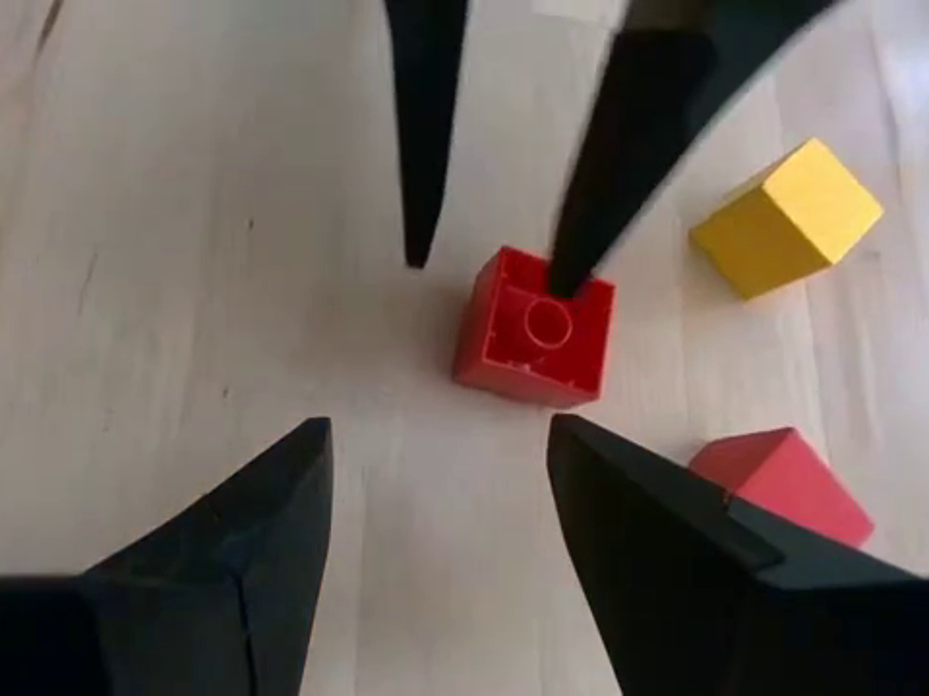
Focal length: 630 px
If you traced a finger across the picture starting from its right side, would it hit the yellow cube at <784, 217> after the small red studded block at <537, 327>?
Answer:
No
Would a person facing the camera see the small red studded block at <537, 327> to the left of the yellow cube at <784, 217>?
Answer:
No
